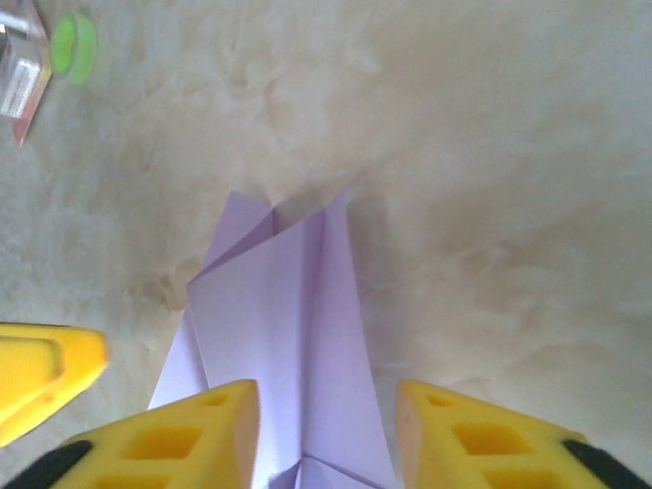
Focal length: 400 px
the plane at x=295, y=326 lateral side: Left
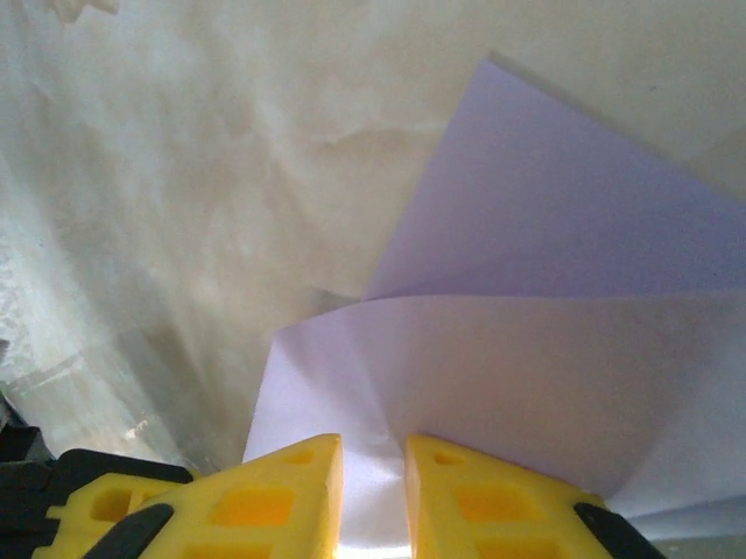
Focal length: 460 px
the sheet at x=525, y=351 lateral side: Right
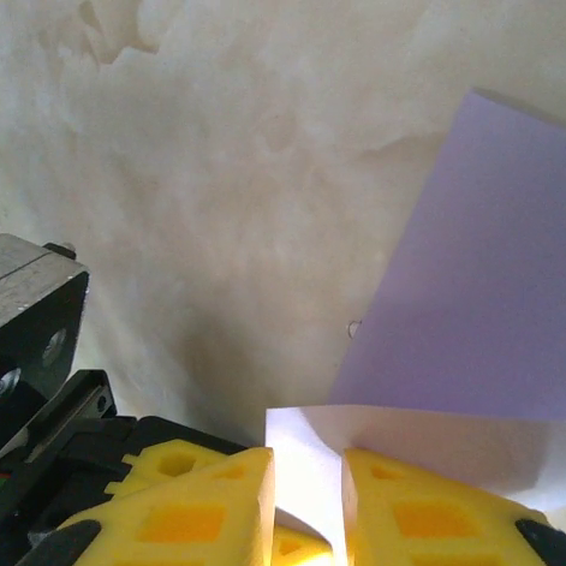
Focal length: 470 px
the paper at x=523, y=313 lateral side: Right
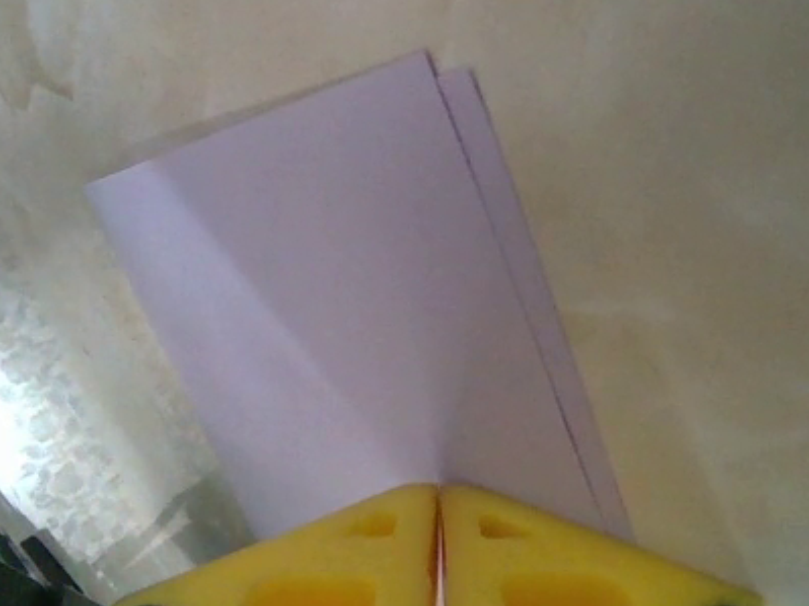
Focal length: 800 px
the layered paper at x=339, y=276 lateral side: Left
